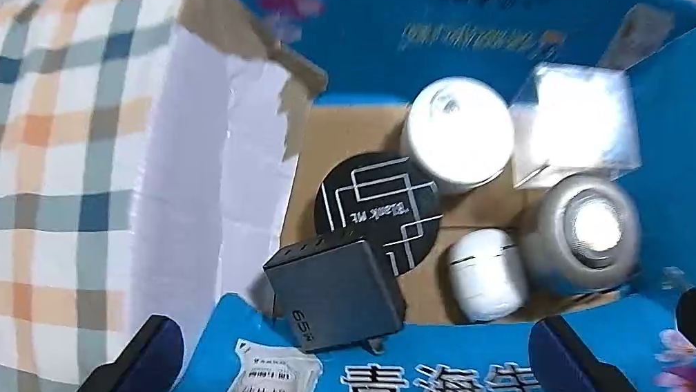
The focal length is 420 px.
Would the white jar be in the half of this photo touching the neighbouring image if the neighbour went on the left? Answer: No
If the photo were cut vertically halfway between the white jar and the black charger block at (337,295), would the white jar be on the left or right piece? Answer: Right
